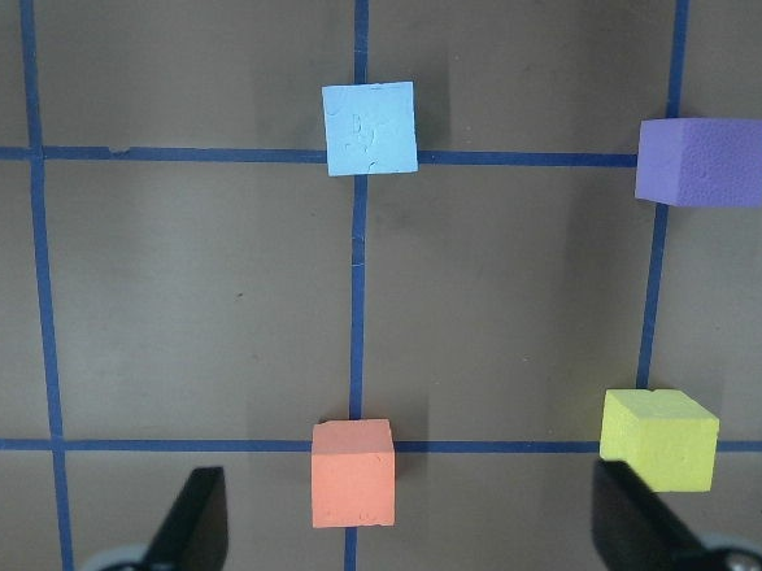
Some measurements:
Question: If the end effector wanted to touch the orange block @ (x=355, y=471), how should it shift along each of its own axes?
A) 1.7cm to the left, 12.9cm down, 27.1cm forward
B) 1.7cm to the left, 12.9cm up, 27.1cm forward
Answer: A

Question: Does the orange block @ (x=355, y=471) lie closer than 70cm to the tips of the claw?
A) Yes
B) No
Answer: A

